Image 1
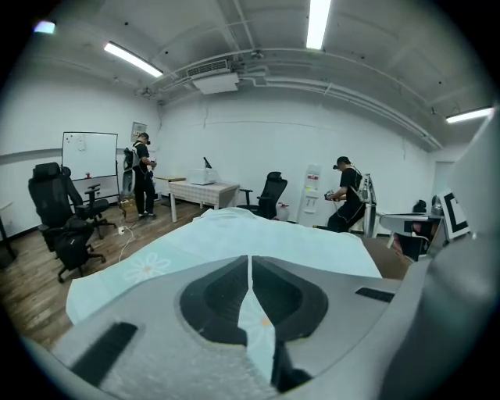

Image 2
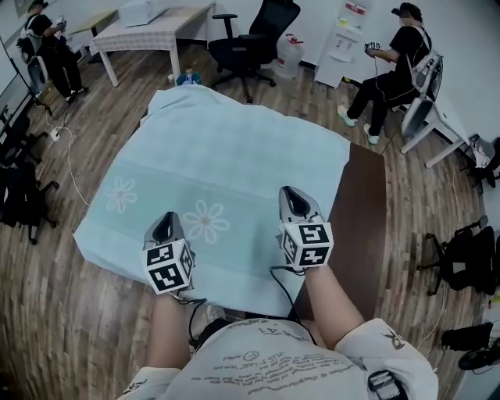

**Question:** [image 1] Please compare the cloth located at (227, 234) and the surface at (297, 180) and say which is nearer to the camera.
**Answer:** the cloth located at (227, 234)

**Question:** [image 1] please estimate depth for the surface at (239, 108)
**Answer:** 2.25 metres

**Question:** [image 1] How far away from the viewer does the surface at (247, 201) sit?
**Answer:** 2.08 metres

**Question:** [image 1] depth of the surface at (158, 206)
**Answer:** 2.58 metres

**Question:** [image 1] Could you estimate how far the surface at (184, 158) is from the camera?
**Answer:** 2.80 metres

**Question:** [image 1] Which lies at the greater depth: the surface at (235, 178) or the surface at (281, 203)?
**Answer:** the surface at (235, 178)

